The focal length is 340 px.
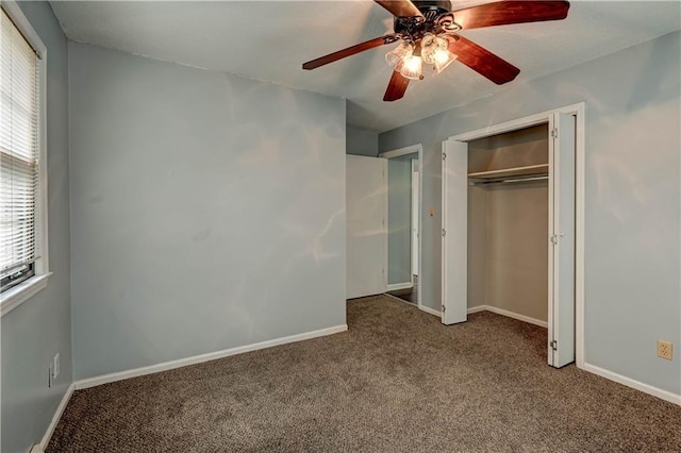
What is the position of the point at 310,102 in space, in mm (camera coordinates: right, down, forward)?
(-291, -1188, 3230)

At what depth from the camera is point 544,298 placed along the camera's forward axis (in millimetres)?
3572

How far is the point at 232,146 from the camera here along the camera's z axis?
285 cm

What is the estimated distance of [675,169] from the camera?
2.16 meters

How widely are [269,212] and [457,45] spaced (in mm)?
1971

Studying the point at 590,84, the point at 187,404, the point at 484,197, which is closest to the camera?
the point at 187,404

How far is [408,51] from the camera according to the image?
1.78m

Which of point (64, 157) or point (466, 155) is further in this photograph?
point (466, 155)

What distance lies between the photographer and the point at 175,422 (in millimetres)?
1963

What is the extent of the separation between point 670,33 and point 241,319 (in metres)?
3.69

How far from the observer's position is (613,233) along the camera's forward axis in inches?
96.4

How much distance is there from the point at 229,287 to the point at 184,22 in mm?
1941

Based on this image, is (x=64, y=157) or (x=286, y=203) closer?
(x=64, y=157)

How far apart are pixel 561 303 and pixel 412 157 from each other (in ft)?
9.75

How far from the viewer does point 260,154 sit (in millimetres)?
2982

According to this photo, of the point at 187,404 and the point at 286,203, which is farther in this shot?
the point at 286,203

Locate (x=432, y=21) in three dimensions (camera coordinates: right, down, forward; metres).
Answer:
(0.43, -0.97, 1.59)

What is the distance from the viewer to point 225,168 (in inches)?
111

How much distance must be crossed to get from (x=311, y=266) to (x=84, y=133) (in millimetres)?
2040

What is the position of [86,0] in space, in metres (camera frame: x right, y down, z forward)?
(-1.40, -1.25, 1.86)

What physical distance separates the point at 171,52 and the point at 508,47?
95.0 inches

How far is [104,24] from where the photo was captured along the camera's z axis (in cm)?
210

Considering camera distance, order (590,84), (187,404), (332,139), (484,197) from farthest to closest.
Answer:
(484,197), (332,139), (590,84), (187,404)
